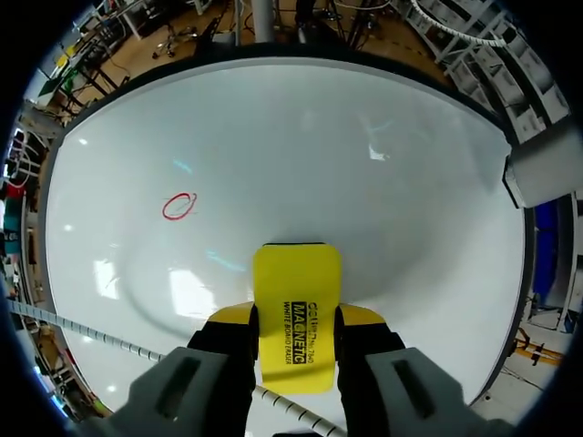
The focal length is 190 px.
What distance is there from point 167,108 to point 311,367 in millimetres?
242

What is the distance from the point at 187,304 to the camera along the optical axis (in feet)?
0.40

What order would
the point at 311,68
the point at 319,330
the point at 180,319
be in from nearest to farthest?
the point at 319,330 < the point at 180,319 < the point at 311,68

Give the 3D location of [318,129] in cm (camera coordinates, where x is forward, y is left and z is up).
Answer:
(13.6, -1.7, 7.2)

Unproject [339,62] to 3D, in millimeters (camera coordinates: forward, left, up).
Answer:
(144, -45, 167)

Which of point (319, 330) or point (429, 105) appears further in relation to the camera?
point (429, 105)

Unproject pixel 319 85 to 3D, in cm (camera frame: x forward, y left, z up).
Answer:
(14.0, -2.1, 12.4)

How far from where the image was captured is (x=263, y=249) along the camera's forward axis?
0.10 metres

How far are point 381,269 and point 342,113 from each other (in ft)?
0.42

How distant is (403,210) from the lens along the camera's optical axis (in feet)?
0.44

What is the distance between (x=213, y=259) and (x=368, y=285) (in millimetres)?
114

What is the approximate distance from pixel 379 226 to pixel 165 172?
0.576 ft

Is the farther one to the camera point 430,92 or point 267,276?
point 430,92

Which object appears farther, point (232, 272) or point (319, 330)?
point (232, 272)

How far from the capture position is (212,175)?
0.426 feet

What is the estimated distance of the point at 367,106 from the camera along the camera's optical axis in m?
0.14

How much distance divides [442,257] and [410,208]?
5.8 cm

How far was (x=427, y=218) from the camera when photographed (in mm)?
136

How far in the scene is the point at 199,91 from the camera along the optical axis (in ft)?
0.44

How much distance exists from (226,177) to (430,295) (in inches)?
7.73

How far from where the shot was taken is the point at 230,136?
0.13 meters

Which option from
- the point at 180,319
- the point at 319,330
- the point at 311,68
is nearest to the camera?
the point at 319,330

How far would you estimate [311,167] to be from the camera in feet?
0.44
